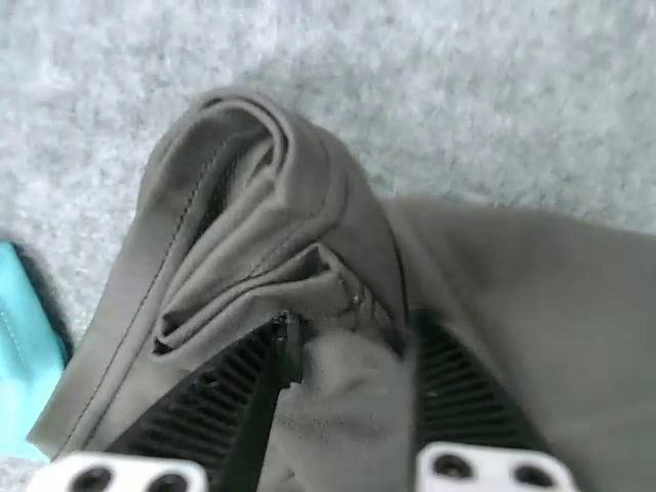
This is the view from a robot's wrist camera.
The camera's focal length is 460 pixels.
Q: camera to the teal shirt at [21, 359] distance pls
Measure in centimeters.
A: 14.4
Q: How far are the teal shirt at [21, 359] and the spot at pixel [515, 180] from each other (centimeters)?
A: 15.7
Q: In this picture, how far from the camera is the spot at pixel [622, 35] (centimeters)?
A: 11.6
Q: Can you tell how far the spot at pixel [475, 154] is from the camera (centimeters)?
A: 12.9
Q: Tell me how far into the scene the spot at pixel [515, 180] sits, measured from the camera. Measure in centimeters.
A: 13.2
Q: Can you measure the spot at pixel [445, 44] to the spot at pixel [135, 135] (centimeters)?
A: 8.5
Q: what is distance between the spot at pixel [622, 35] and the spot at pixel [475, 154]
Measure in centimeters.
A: 4.5
